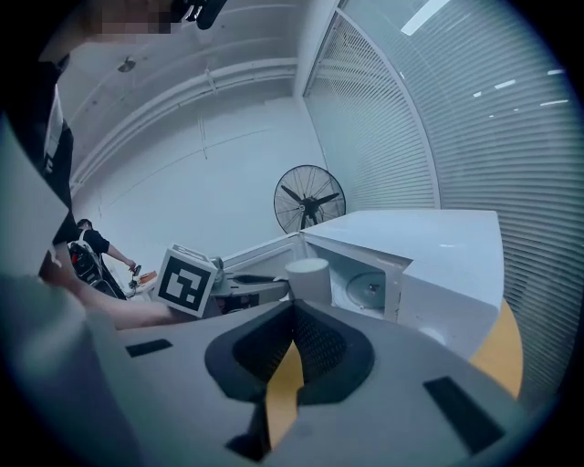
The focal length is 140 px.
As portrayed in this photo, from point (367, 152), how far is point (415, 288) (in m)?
1.01

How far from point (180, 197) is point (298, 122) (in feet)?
5.96

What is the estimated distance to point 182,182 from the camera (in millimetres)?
1442

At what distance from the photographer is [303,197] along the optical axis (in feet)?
4.38

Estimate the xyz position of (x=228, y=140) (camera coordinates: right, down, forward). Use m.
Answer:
(-0.815, -1.168, 1.456)

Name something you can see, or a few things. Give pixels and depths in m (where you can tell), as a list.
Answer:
- microwave [429,247]
- cup [307,276]: 0.219 m

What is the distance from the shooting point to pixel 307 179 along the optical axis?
123.0cm

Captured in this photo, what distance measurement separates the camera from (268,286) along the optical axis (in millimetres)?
206

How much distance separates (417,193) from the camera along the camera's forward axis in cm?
56.1

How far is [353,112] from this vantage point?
752mm

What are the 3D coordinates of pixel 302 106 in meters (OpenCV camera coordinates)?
(0.116, -1.580, 1.366)

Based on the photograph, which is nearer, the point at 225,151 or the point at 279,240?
the point at 279,240

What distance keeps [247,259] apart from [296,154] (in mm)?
1594

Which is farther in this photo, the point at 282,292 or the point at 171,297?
the point at 282,292

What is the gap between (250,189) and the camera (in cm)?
156.9

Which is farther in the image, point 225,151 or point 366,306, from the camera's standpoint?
point 225,151

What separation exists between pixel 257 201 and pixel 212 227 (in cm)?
66.1

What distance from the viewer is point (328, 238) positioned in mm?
295
